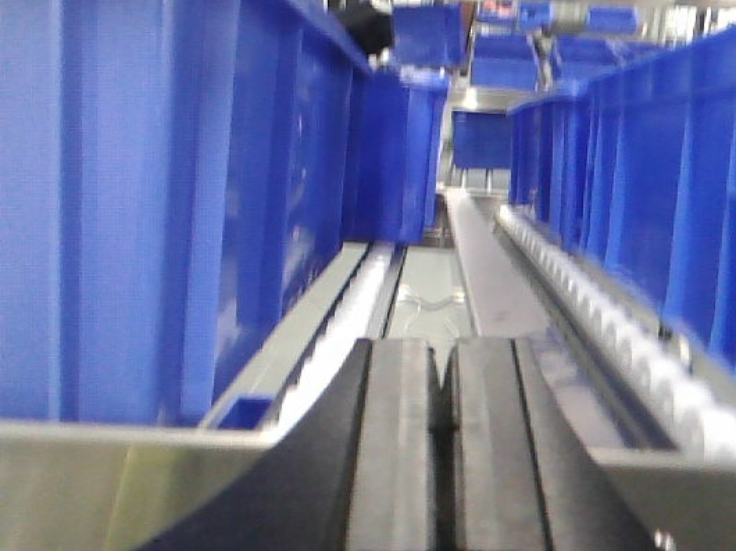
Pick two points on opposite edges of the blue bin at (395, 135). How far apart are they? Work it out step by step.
Actual size ~ 17.0 cm
Edges: (384, 241), (402, 71)
Size in pixels = sqrt((402 - 384)**2 + (241 - 71)**2) = 171 px
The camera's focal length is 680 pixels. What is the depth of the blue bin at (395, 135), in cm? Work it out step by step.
Distance from the camera = focal length * actual size / size in pixels = 680 * 17.0 / 171 = 67.6 cm
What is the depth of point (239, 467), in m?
0.20
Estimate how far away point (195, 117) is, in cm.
22.3
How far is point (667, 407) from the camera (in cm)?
31.6
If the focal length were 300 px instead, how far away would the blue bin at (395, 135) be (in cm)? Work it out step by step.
Distance from the camera = focal length * actual size / size in pixels = 300 * 17.0 / 171 = 29.8 cm
